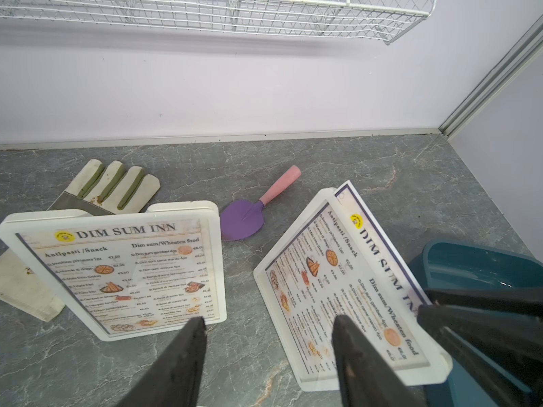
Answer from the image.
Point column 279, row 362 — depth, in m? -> 0.336 m.
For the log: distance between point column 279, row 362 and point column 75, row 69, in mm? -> 557 mm.
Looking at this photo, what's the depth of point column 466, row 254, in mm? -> 434 mm.
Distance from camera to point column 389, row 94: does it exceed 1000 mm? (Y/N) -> N.
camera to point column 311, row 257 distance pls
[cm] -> 25.9 cm.
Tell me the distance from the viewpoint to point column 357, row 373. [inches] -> 2.9 in.
